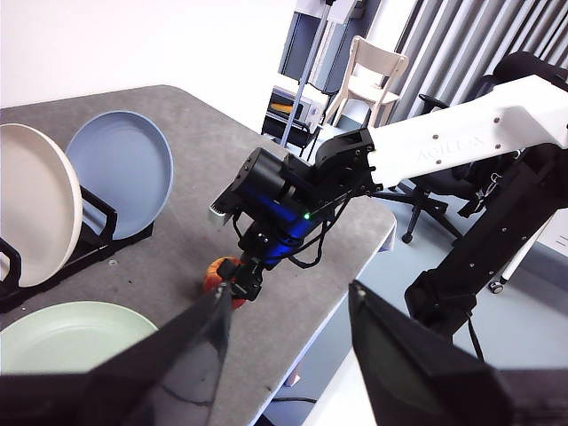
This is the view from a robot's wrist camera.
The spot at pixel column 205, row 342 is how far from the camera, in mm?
About 102mm.

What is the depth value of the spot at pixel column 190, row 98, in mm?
Looks like 1153mm.

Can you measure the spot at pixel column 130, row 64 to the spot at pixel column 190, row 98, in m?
Close to 0.175m.

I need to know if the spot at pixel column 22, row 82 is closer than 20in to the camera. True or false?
False

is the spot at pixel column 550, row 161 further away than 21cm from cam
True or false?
True

